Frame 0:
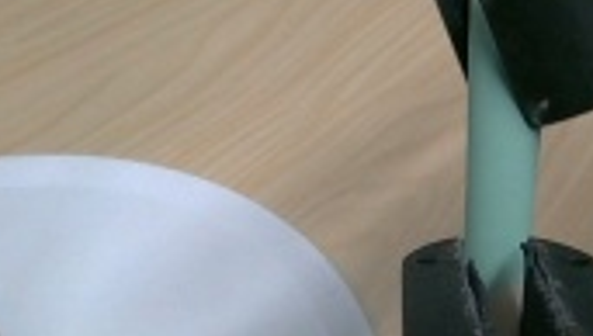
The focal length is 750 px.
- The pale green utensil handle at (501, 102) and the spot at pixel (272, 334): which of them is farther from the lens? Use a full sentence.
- Of the pair the pale green utensil handle at (501, 102) and the spot at pixel (272, 334), the one farther out is the spot at pixel (272, 334).
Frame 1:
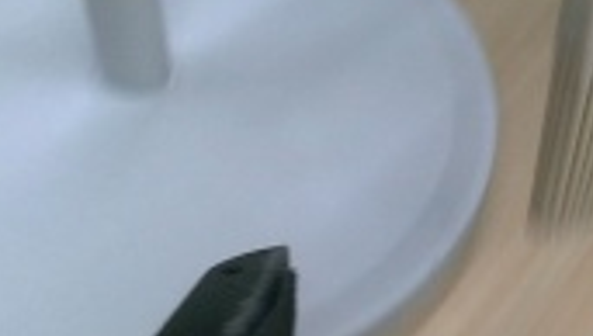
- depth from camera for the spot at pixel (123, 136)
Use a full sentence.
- Relative to the camera, the spot at pixel (123, 136) sits at a depth of 21 cm.
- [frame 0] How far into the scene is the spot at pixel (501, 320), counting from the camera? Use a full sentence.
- The spot at pixel (501, 320) appears at a camera distance of 9 cm.
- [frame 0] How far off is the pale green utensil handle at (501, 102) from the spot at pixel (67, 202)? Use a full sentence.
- The direct distance between the spot at pixel (67, 202) and the pale green utensil handle at (501, 102) works out to 21 cm.
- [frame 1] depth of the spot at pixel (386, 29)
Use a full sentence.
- The spot at pixel (386, 29) appears at a camera distance of 25 cm.
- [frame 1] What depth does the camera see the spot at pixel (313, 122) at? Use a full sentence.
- Looking through the camera, the spot at pixel (313, 122) is about 22 cm away.
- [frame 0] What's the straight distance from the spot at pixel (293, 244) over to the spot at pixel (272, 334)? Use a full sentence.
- The distance of the spot at pixel (293, 244) from the spot at pixel (272, 334) is about 4 cm.
